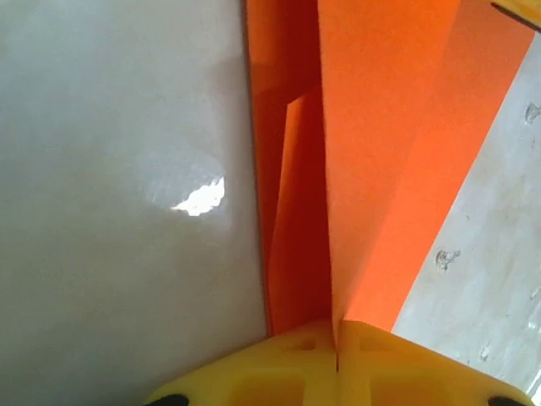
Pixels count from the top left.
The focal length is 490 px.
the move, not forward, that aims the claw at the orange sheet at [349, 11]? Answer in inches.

0.0 to the right / 2.4 up

